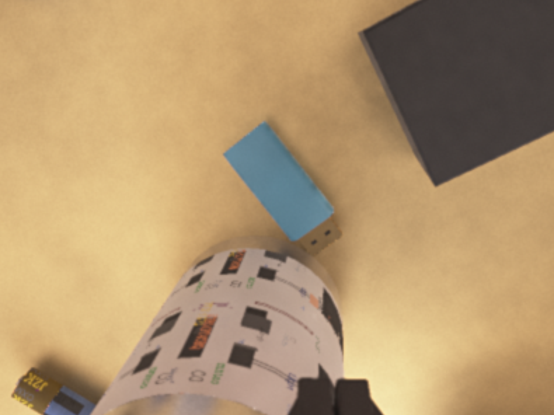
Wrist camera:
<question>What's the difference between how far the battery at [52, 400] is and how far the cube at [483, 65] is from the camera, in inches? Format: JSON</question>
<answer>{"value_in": 3.2}</answer>
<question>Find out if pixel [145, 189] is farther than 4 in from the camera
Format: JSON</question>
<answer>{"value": true}</answer>
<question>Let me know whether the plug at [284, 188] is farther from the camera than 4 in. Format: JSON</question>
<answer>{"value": true}</answer>
